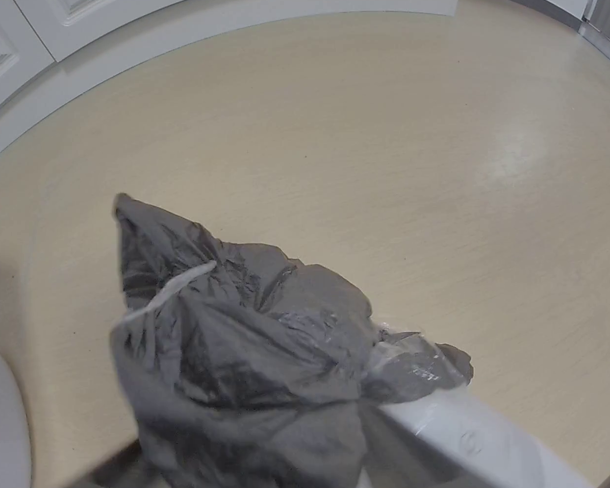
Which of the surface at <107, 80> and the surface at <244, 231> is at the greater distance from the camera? the surface at <107, 80>
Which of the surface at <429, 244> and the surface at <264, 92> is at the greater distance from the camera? the surface at <264, 92>
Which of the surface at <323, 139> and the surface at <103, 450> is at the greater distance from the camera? the surface at <323, 139>
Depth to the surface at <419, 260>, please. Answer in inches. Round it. 7 inches
